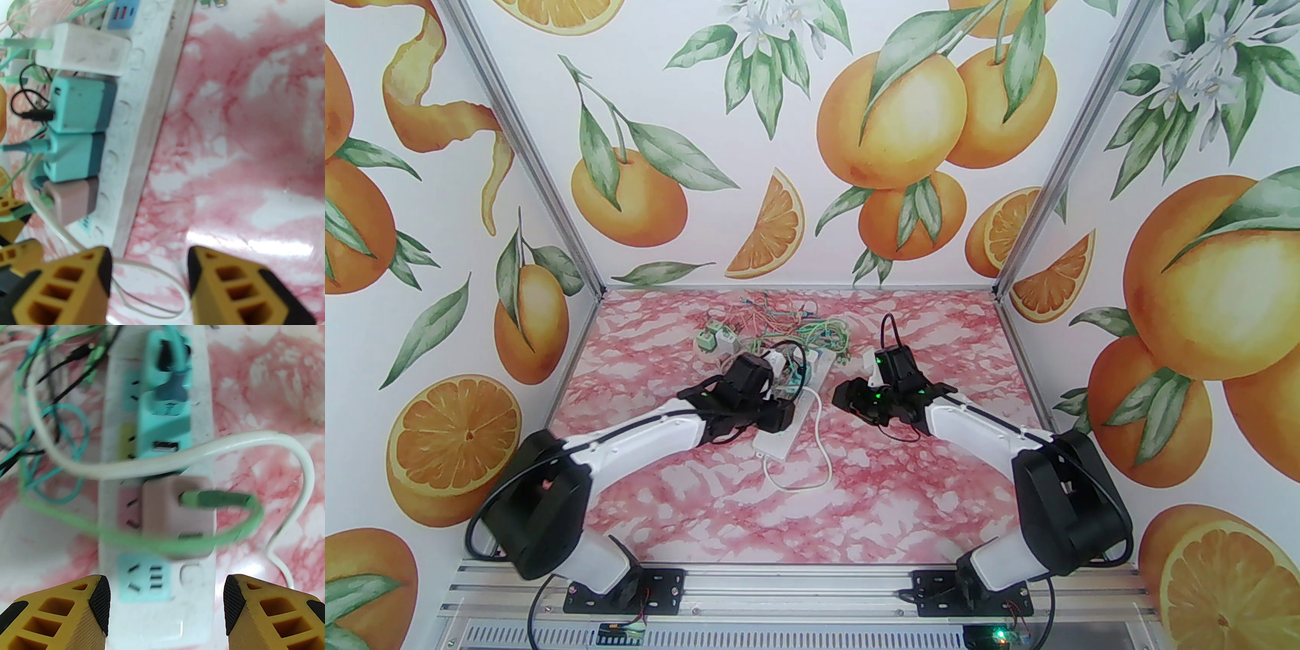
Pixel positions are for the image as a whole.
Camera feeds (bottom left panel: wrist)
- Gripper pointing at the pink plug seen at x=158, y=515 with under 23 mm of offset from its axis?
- yes
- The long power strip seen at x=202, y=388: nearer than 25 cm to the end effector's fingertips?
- yes
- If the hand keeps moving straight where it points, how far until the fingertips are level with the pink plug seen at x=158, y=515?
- 3 cm
